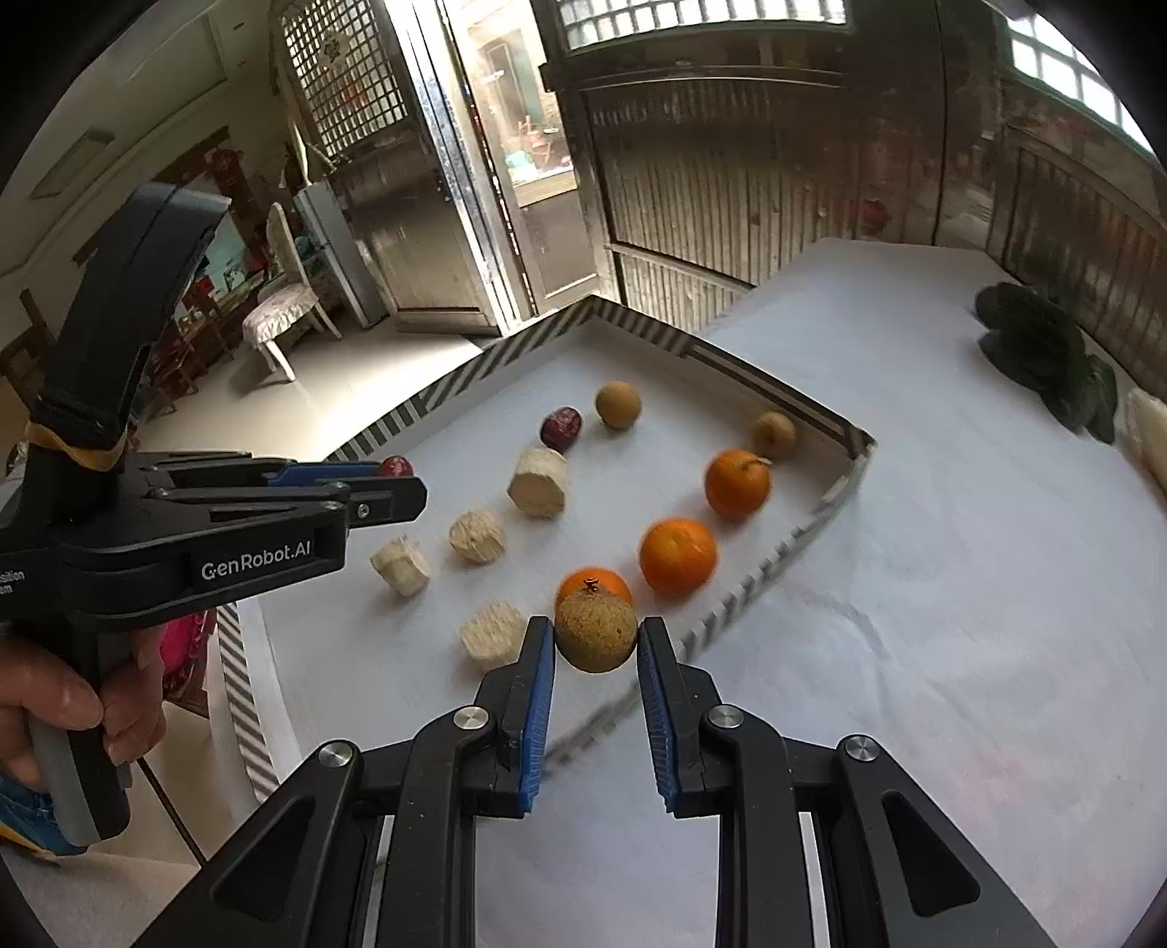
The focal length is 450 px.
Width across the orange at (678,551), please. Spell it out.
Three centimetres
How far off is the orange at (678,551) from whoever took this picture? Spell it out.
Eighteen centimetres
If you measured straight from the tray at (366,663) to the orange at (678,551) with a ruler, what would you get? Spell it out.
Sixteen centimetres
